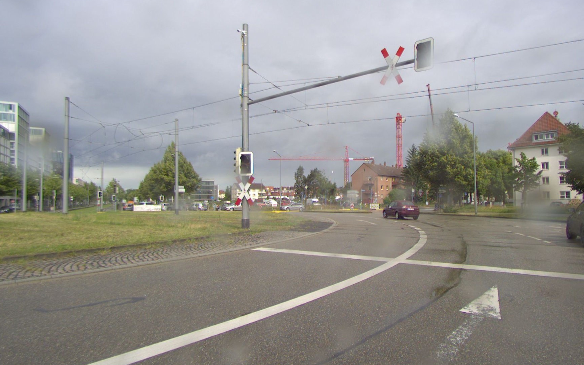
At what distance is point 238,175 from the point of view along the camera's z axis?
14.5 m

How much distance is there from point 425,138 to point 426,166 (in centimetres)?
354

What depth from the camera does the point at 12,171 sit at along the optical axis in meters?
78.4

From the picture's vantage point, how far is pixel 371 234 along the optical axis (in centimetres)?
1262

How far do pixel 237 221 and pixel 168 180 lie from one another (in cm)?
6217

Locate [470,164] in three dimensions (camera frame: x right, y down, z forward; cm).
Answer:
(2061, -200, 3763)

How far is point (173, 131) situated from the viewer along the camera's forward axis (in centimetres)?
3154

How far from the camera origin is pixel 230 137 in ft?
46.2

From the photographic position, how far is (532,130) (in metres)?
64.0

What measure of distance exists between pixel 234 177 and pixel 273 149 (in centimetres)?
205

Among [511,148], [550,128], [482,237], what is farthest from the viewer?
[511,148]

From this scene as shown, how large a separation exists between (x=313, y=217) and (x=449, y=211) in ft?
73.6

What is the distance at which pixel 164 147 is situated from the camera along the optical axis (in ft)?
253

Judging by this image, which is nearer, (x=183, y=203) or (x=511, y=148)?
(x=183, y=203)

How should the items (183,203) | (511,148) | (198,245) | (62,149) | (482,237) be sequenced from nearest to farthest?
(198,245) → (482,237) → (62,149) → (183,203) → (511,148)

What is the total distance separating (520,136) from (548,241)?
68178 millimetres

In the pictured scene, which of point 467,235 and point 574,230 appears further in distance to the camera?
point 467,235

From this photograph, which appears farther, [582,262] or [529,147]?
[529,147]

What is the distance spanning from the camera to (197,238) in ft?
35.2

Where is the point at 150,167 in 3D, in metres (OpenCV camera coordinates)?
(-31.41, -3.07, 74.33)

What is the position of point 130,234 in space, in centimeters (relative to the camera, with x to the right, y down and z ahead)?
(-527, 163, 1091)

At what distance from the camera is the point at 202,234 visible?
1105 cm

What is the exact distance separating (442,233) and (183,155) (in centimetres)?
6967
